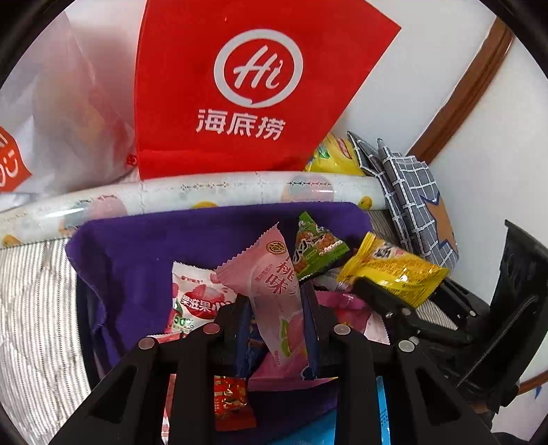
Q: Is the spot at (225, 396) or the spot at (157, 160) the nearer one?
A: the spot at (225, 396)
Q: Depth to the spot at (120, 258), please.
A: about 164 mm
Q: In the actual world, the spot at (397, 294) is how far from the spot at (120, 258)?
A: about 248 mm
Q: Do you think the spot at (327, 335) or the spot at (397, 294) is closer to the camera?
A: the spot at (327, 335)
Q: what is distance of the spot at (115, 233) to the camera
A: about 156 mm
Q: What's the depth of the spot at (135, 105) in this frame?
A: about 148 mm
